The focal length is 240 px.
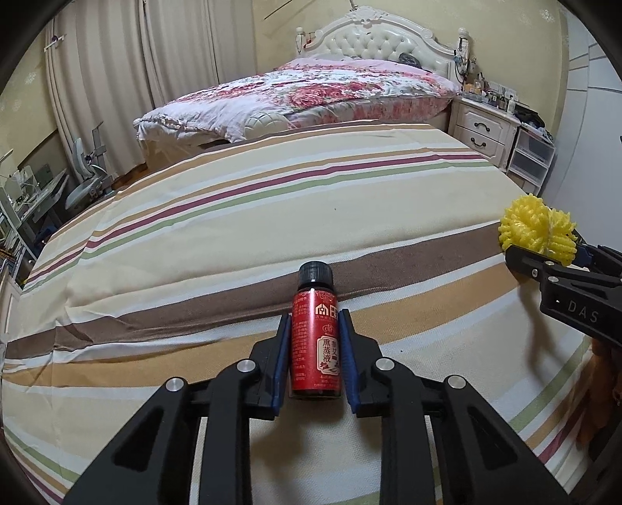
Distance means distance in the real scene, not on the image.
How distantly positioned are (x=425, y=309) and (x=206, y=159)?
1.048 ft

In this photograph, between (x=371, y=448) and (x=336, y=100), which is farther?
(x=336, y=100)

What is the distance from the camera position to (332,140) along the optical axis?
0.286 metres

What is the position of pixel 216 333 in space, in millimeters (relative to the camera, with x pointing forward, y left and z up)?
(126, 57, -42)

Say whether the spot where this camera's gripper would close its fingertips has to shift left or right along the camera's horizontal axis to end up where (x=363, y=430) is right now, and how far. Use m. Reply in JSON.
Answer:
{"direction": "right", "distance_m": 0.023}

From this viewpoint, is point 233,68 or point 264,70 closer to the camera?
point 233,68

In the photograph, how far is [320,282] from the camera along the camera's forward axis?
4.69 inches

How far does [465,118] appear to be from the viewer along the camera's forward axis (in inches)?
48.21

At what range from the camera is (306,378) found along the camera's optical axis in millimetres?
87

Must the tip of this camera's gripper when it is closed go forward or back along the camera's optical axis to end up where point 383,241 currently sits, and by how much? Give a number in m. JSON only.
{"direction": "forward", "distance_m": 0.033}

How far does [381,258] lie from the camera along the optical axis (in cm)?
15.4

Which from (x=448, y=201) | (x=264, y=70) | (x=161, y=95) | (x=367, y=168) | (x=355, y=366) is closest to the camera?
(x=355, y=366)

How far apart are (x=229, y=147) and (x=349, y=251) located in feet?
0.868

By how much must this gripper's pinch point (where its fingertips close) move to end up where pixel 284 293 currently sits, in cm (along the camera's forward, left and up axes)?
(1.1, 1.8, 1.5)

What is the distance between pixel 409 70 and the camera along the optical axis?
1.180 meters

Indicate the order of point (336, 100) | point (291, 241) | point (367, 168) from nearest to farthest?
point (291, 241) < point (367, 168) < point (336, 100)

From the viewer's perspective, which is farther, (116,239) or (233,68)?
(233,68)

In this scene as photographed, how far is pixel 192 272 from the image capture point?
0.157 meters

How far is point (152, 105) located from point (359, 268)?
2.797 m

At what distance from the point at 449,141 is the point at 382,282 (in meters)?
0.289

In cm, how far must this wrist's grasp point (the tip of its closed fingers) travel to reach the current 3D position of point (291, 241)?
6.4

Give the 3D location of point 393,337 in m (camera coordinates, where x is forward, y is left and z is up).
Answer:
(0.119, -0.042, -0.041)

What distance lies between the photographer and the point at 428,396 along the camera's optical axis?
0.204 ft

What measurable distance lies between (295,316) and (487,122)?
1.877 metres

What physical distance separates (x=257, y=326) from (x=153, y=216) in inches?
7.28

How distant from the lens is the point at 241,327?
0.128m

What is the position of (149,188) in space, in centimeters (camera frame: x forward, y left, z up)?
(25.9, 22.6, 10.0)
